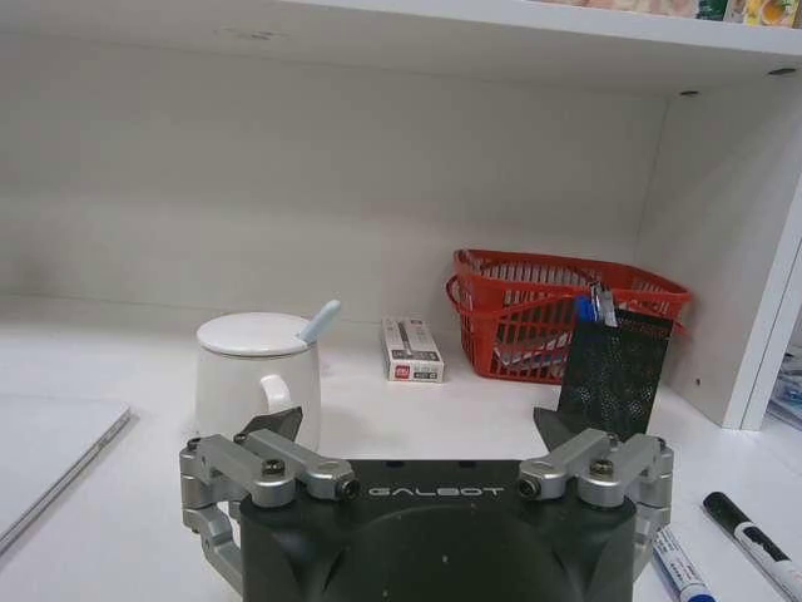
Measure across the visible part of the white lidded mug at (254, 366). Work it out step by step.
Real size ≈ 8.0 cm
Edges: (197, 360), (319, 374)
Size in pixels = √((319 − 197)² + (374 − 360)²) = 123 px
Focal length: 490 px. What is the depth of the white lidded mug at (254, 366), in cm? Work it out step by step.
Distance from the camera = focal length × real size / size in pixels = 490 × 8.0 / 123 = 31.9 cm
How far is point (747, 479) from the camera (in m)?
0.38
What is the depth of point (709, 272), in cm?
49.2
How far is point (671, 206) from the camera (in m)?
0.57
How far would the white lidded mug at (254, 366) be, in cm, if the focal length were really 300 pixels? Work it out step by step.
Distance from the camera = focal length × real size / size in pixels = 300 × 8.0 / 123 = 19.5 cm
